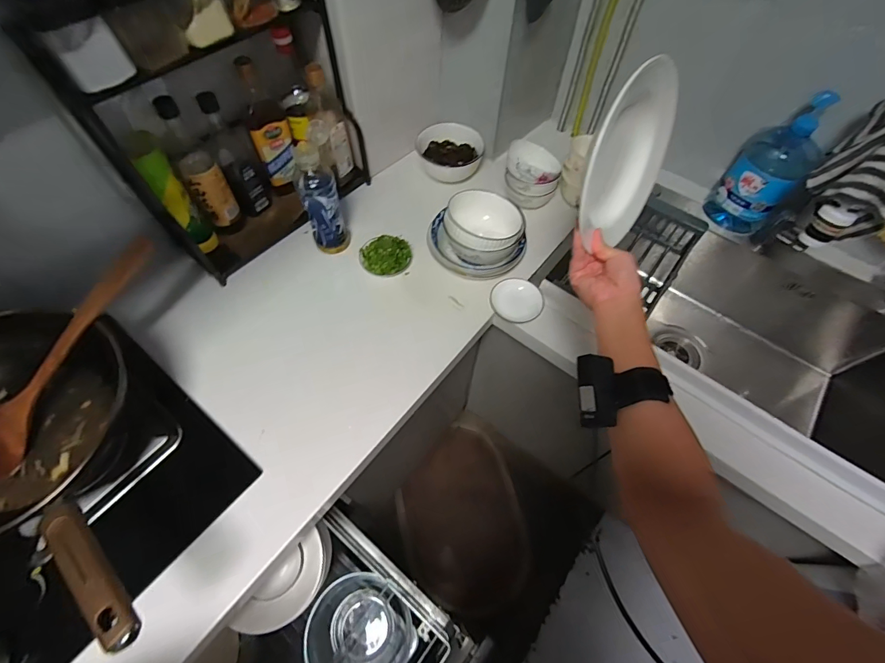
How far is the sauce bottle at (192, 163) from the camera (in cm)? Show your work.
Opposite edges: (154, 98), (233, 229)
Physical size ≈ 27.7 cm
Size in the image = sqrt((233 - 154)^2 + (229 - 98)^2) = 153 px
Focal length ≈ 410 px
Depth = focal length * physical size / size in the image = 410 * 27.7 / 153 = 74.2 cm
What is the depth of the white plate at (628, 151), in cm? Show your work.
Opposite edges: (652, 57), (588, 248)
Physical size ≈ 24.0 cm
Size in the image = sqrt((652 - 588)^2 + (248 - 57)^2) = 201 px
Depth = focal length * physical size / size in the image = 410 * 24.0 / 201 = 49.0 cm
